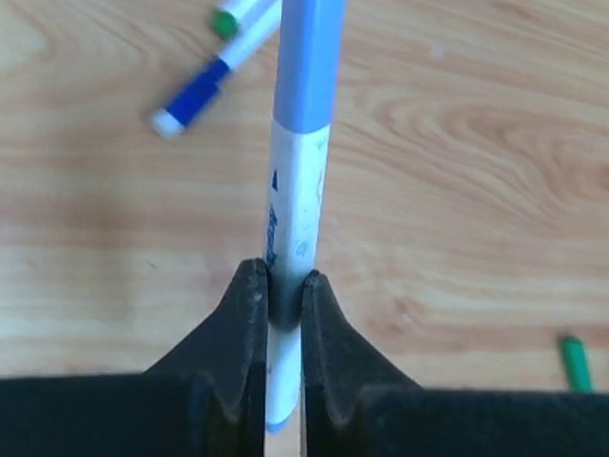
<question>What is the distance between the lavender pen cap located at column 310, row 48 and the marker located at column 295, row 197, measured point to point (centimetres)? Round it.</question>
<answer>I get 3 cm.</answer>
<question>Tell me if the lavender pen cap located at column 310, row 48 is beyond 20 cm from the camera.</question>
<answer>Nope</answer>
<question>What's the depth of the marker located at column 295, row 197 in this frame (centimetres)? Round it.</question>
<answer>That's 13 cm.</answer>
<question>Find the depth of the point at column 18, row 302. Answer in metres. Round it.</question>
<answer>Close to 0.22 m.</answer>
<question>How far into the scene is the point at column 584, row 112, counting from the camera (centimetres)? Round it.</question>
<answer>About 34 cm from the camera.</answer>
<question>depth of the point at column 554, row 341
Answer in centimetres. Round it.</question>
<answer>The depth is 33 cm.</answer>
